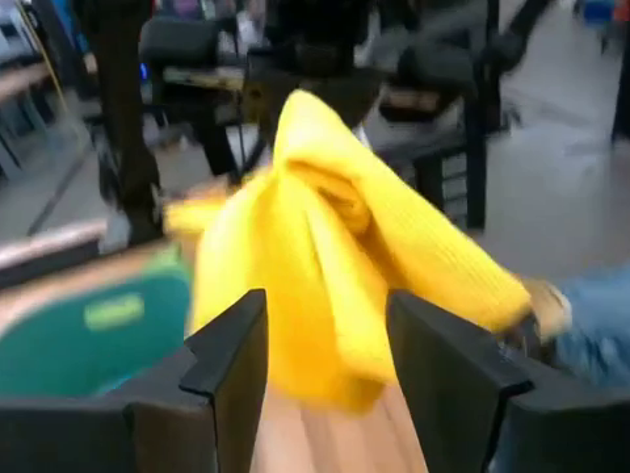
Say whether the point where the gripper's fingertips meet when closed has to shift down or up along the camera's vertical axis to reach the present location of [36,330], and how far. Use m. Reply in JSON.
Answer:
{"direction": "down", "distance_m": 0.070}

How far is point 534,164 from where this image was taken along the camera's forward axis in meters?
2.435

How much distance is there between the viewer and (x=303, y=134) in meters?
0.156

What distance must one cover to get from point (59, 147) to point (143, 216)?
206.00 inches

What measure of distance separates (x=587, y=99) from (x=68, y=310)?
3501 millimetres

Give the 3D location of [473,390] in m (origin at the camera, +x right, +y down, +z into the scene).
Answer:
(0.025, 0.024, 0.068)

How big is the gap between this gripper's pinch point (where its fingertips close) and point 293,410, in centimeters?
30.9

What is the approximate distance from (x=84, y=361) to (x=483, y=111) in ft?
2.308

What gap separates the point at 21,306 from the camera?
2.060 ft

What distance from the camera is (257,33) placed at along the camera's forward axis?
227 millimetres

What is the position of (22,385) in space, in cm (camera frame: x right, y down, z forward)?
(-27.0, 13.8, 37.4)

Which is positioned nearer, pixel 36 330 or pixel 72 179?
pixel 36 330

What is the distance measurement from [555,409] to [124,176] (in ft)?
2.130

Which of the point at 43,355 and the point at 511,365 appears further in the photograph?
the point at 43,355

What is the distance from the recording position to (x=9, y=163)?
14.419 feet

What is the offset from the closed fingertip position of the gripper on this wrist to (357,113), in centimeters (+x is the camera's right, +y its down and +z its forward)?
(2.0, -8.9, 13.2)

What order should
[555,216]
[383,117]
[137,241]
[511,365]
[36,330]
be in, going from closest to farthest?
[511,365] → [383,117] → [36,330] → [137,241] → [555,216]

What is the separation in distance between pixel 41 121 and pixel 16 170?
0.729 m

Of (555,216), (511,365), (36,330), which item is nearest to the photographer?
(511,365)

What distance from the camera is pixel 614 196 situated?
2.030 metres

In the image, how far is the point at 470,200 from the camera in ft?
2.620

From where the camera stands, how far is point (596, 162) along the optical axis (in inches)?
91.25

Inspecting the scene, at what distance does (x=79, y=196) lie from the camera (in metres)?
3.481

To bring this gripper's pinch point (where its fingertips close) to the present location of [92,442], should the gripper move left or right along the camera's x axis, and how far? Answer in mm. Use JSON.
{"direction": "left", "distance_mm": 22}

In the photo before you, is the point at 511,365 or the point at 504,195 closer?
the point at 511,365

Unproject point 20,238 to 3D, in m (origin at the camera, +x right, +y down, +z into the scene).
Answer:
(-2.216, 0.014, 3.061)

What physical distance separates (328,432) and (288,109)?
288mm
